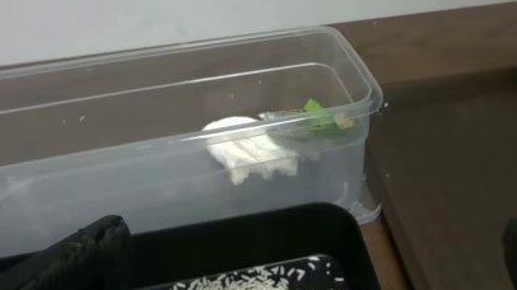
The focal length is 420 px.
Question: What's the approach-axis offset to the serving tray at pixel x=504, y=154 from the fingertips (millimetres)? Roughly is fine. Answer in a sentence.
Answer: Ignoring sideways offset, the serving tray at pixel x=504, y=154 is ahead of the fingertips along the tool axis by 226 millimeters.

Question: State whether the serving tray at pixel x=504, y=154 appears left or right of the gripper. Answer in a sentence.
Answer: Aligning the TCP with the serving tray at pixel x=504, y=154 requires a shift to the right.

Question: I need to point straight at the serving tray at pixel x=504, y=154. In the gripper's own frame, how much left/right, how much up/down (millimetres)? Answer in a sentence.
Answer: The alignment correction needed for the serving tray at pixel x=504, y=154 in the tool frame is 163 millimeters to the right and 134 millimeters down.

